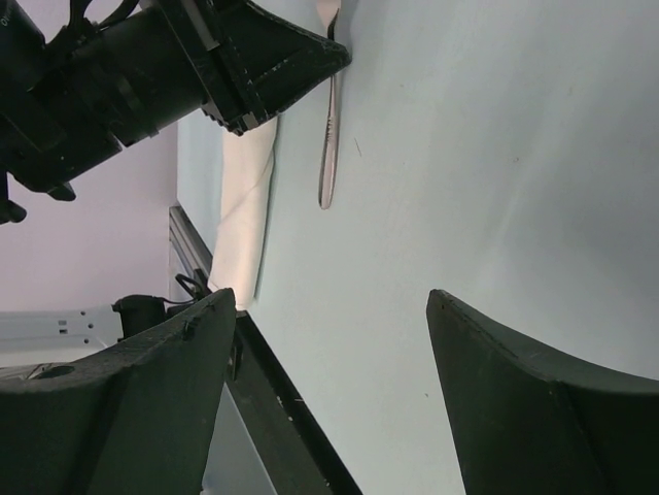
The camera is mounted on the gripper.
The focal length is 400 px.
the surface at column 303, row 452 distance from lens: 402 mm
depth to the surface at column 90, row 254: 771 mm
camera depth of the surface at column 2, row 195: 211 mm
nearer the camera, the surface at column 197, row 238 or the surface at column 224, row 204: the surface at column 224, row 204
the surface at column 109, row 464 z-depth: 69 mm
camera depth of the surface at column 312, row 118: 330 mm
